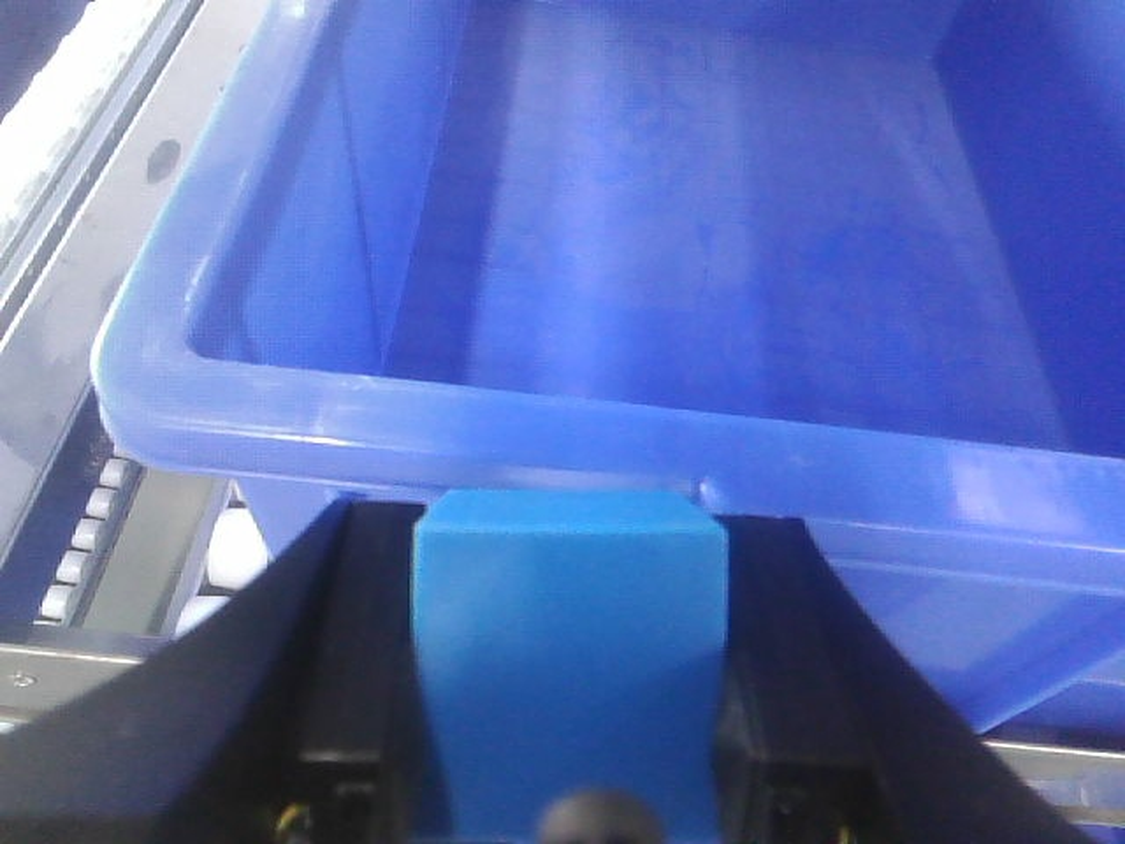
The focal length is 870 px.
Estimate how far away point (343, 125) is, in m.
0.28
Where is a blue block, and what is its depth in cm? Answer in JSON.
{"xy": [572, 611], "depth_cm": 9.3}
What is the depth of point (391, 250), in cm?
37.6
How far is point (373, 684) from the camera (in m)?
0.09
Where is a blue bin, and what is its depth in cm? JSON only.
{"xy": [751, 255], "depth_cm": 45.0}
